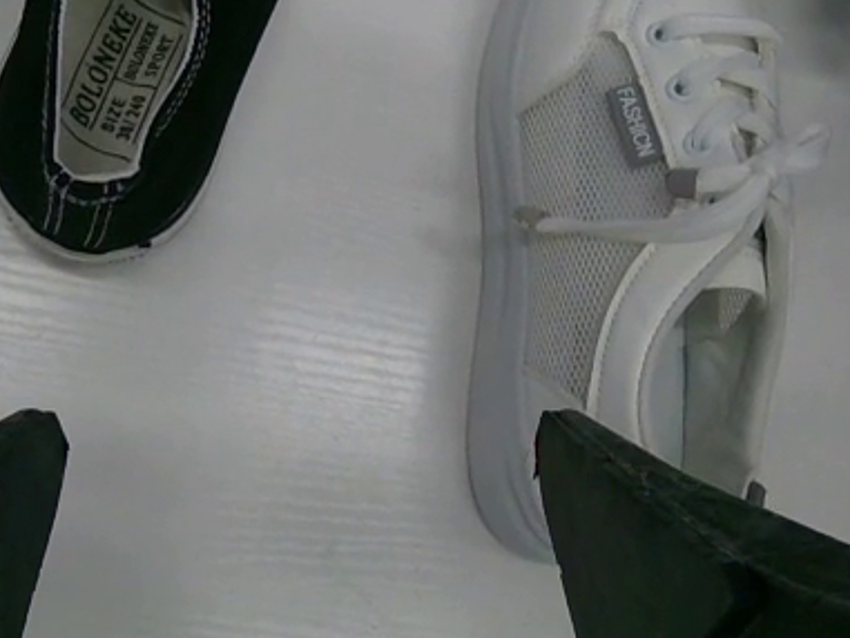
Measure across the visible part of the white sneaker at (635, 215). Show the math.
Actual size ≈ 9.5 cm
Edge pixels: (482, 211), (787, 220)
Size in pixels = √((787 − 482)² + (220 − 211)²) = 305 px
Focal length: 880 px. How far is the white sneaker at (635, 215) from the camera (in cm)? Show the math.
Depth = focal length × actual size ÷ size in pixels = 880 × 9.5 ÷ 305 = 27.4 cm
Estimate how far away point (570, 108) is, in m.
0.273
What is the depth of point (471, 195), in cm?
30.7
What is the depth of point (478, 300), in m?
0.306
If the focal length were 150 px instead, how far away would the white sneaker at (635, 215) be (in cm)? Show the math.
Depth = focal length × actual size ÷ size in pixels = 150 × 9.5 ÷ 305 = 4.7 cm
